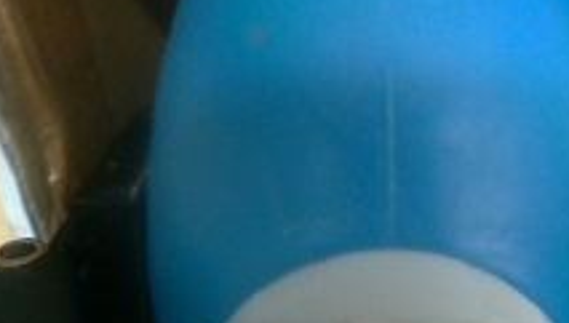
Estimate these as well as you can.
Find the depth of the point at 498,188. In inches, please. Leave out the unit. 2.6
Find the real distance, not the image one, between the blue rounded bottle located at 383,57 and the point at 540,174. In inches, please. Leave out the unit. 0.9
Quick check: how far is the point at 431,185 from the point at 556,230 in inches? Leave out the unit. 0.6
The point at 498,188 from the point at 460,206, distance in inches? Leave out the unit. 0.2
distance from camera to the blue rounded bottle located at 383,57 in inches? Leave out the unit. 2.5
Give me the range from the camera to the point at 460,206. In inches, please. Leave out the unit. 2.6
